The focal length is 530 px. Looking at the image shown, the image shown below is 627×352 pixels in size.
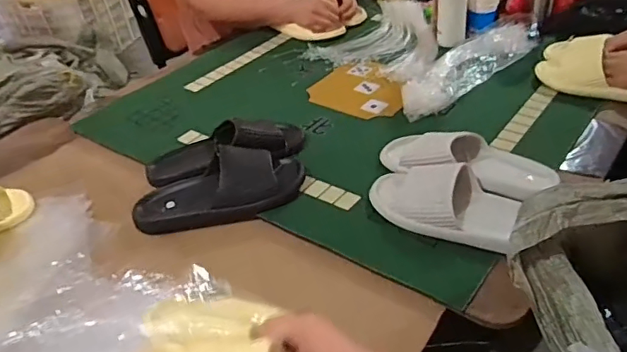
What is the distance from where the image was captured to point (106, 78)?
2.605 metres

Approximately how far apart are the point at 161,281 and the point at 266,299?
0.151m

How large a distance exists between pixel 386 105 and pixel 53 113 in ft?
2.342

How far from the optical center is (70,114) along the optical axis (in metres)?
1.193

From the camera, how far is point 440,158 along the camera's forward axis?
0.815m

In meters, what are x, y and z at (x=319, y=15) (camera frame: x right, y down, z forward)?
(0.020, -0.390, 1.323)

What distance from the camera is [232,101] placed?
1.144 m

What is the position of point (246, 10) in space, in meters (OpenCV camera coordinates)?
(-0.167, -0.426, 1.419)

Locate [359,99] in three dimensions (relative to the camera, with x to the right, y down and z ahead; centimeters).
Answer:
(9.8, -15.8, 110.3)

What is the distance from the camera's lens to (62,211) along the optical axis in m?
0.895

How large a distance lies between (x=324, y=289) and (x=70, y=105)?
2.497ft

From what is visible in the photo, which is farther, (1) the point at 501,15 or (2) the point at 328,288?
(1) the point at 501,15

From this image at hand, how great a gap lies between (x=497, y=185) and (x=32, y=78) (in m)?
0.952

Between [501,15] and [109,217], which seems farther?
[501,15]

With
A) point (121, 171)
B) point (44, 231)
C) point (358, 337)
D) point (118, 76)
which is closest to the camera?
point (358, 337)

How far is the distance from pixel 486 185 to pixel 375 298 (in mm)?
256

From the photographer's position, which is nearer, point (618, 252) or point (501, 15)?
point (618, 252)

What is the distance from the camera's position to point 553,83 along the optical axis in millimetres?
1040

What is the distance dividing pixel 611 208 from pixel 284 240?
17.65 inches

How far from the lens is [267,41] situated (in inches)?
53.22

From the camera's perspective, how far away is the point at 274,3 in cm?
137.4

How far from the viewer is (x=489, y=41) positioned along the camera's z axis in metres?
1.177

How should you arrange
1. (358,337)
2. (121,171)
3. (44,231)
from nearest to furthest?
(358,337) < (44,231) < (121,171)
